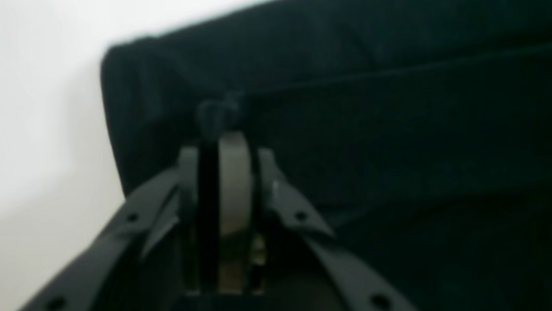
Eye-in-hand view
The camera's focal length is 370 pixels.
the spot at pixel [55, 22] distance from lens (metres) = 0.155
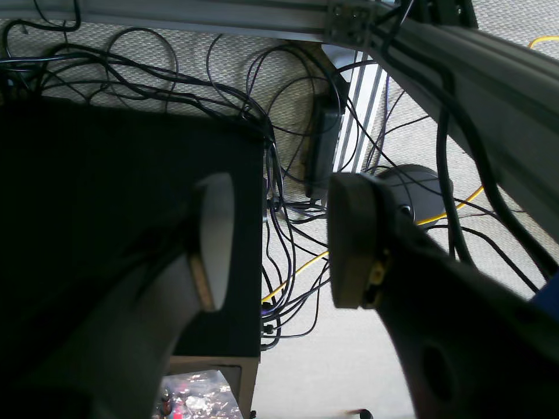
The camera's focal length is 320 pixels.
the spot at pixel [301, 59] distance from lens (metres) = 0.579
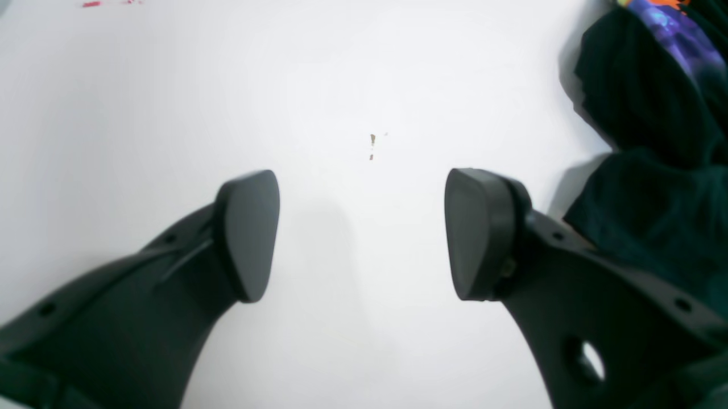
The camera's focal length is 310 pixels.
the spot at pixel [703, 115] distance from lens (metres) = 0.209
